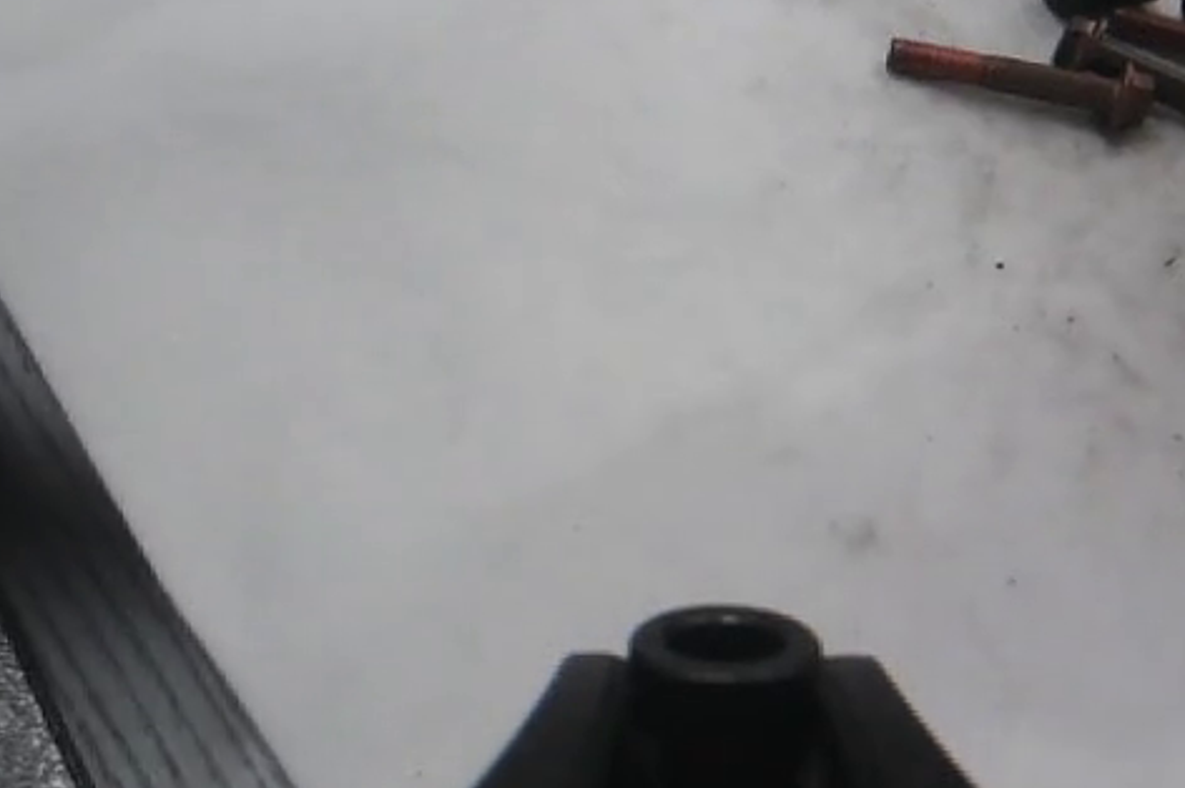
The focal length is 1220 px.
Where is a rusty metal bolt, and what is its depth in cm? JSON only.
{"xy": [1120, 104], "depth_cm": 34.9}
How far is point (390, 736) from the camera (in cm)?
23.9
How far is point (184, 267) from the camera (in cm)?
28.9
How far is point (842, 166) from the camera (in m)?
0.337
